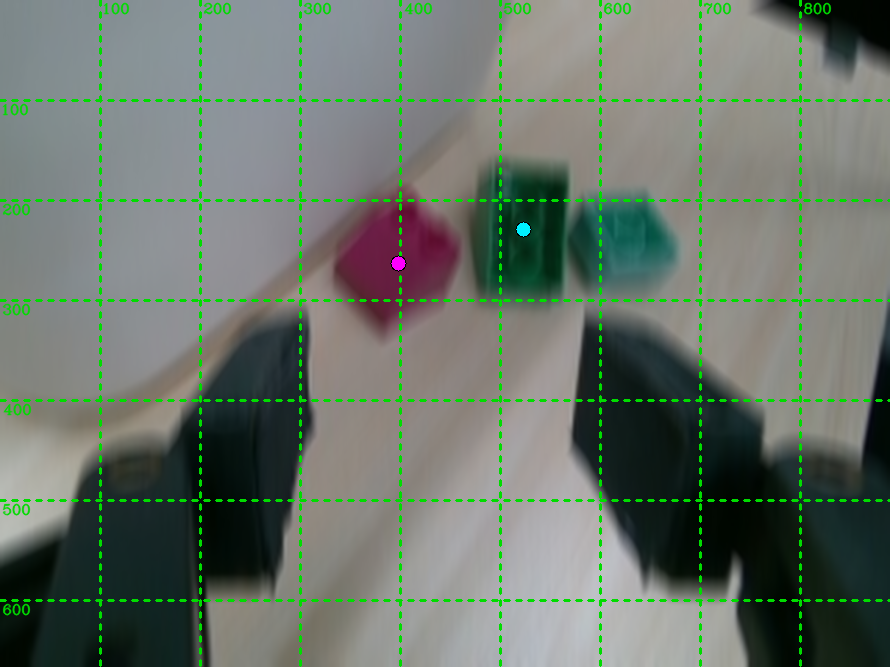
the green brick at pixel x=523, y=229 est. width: 3 centimetres
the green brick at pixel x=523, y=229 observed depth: 24 centimetres
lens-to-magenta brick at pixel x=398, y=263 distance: 21 centimetres
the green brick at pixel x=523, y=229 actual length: 5 centimetres
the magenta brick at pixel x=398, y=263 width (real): 4 centimetres
